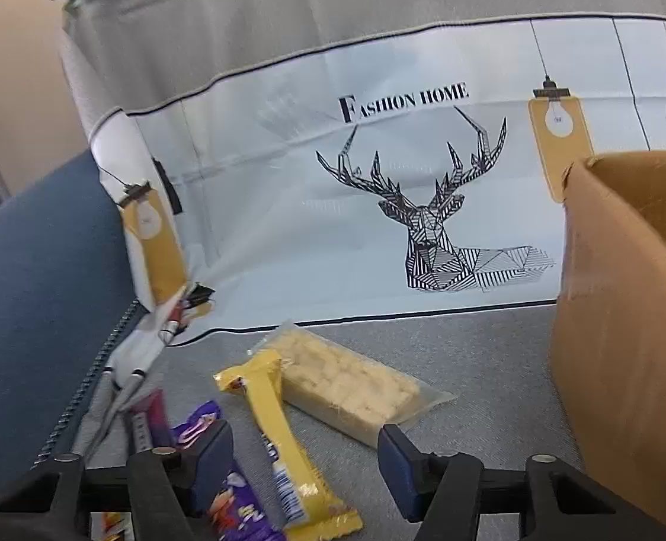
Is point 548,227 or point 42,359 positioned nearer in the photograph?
point 42,359

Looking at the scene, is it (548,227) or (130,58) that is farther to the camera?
(130,58)

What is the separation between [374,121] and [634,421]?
35.8 cm

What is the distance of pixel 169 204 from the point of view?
1.490 feet

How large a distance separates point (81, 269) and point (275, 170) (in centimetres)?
21.4

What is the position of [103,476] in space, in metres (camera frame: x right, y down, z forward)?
(-0.050, 0.044, 0.079)

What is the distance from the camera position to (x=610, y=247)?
0.480 ft

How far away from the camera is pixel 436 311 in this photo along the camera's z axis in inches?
12.51

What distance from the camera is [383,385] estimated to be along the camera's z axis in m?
0.23

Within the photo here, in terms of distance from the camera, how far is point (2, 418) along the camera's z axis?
202 mm

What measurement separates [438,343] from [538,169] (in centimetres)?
22.6

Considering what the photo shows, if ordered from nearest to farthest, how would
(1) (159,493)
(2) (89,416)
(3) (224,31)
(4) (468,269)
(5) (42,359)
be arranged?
(1) (159,493) < (5) (42,359) < (2) (89,416) < (4) (468,269) < (3) (224,31)

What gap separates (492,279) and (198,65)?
1.184 feet

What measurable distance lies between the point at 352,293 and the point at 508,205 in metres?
0.17

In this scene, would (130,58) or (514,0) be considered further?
(130,58)

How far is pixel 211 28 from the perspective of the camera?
1.350 ft

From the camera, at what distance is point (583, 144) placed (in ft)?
1.25

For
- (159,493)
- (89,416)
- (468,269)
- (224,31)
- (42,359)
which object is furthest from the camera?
(224,31)

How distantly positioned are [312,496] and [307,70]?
0.39 metres

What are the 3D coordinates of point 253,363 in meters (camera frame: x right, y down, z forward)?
(-0.046, 0.054, 0.250)

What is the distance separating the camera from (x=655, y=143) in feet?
1.19

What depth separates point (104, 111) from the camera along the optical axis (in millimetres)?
382

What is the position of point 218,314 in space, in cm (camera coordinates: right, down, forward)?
(-10.3, 3.8, 38.8)
